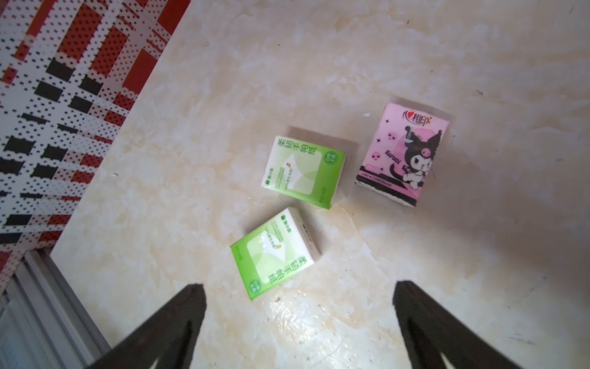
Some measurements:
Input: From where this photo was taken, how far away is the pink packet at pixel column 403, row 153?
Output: 17.3 centimeters
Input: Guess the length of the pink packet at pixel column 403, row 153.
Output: 7.3 centimeters
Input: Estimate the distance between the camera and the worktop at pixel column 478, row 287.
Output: 16.7 centimeters
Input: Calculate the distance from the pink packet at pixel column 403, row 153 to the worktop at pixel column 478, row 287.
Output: 11.8 centimeters
